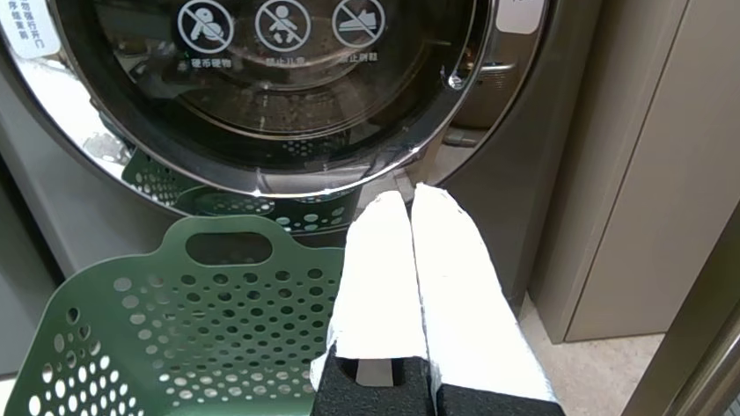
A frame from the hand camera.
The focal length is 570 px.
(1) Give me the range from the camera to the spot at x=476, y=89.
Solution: 62.5 centimeters
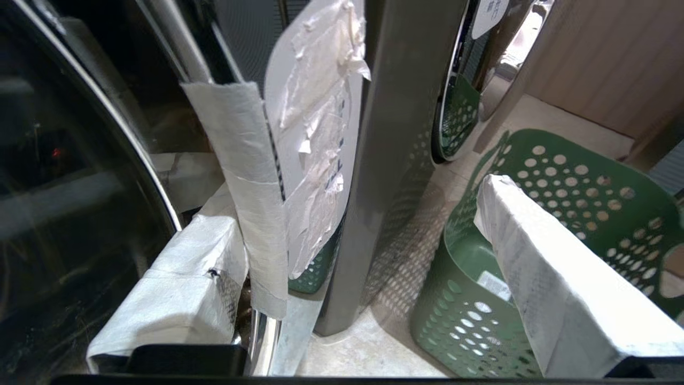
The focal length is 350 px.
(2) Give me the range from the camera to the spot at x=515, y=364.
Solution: 39.2 centimeters
